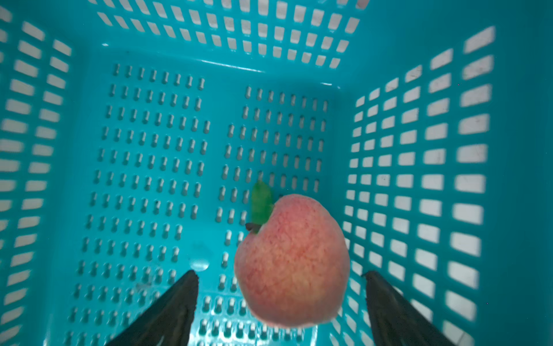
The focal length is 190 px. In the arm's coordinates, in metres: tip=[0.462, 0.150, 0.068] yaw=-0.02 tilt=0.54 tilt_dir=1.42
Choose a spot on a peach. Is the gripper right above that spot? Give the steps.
Peach: pixel (291, 263)
Going straight down, the gripper lands at: (279, 282)
Gap right in the image ≈ 0.005 m
Gap up in the image ≈ 0.011 m
Image right, in the arm's axes = (cos(yaw), sin(yaw)) = (cos(-0.02), sin(-0.02)) = (1.000, -0.020)
Image up, in the arm's axes = (-sin(yaw), cos(yaw)) = (0.020, 1.000)
Move = gap right × image right + gap up × image up = 0.005 × (1.000, -0.020) + 0.011 × (0.020, 1.000) = (0.005, 0.011) m
Goal = tip + move = (0.462, 0.150) + (0.005, 0.011) = (0.467, 0.161) m
Length of the move = √(0.005² + 0.011²) = 0.012 m
Lined up (within 0.02 m)? 0.012 < 0.02, so yes
